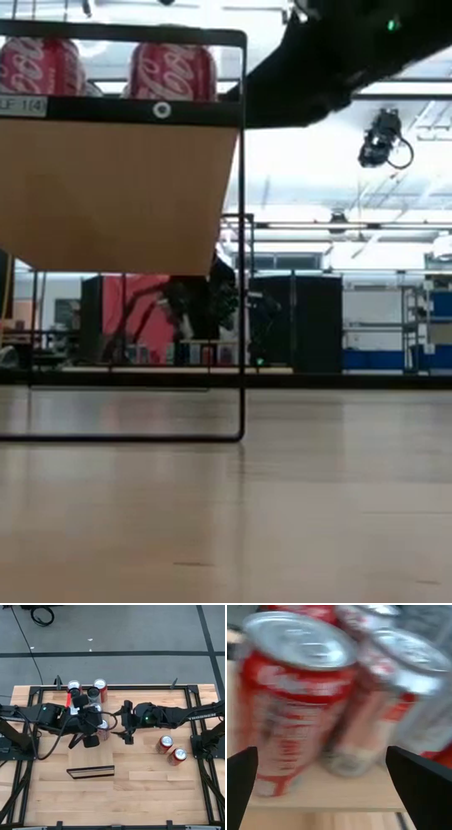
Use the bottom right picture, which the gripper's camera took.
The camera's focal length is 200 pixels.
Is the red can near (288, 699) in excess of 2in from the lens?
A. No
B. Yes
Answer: B. Yes
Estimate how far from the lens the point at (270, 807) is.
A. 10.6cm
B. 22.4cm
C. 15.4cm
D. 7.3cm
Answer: C. 15.4cm
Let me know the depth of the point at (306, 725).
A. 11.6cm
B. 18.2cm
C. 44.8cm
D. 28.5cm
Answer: A. 11.6cm
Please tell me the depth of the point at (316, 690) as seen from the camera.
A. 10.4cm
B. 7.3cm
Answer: A. 10.4cm
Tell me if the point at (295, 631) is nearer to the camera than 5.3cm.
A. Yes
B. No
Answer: B. No
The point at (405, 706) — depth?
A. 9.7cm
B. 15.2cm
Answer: B. 15.2cm
